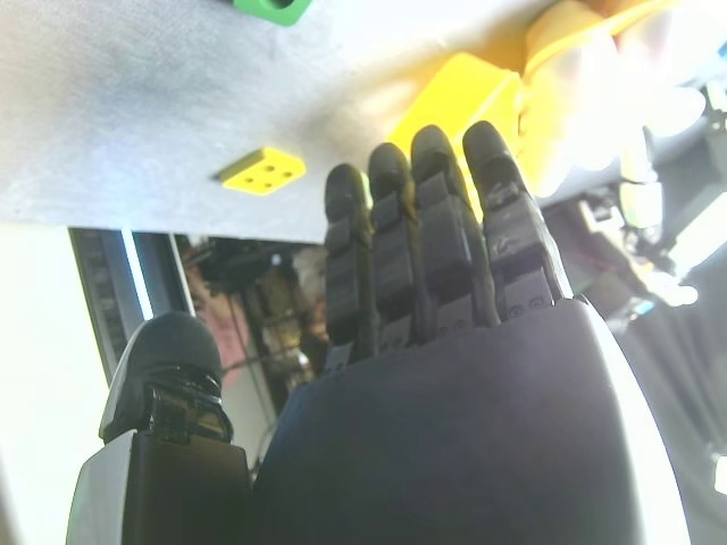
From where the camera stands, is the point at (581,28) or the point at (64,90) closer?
The point at (64,90).

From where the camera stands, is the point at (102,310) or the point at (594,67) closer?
The point at (594,67).

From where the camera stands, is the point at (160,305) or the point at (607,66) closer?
The point at (607,66).

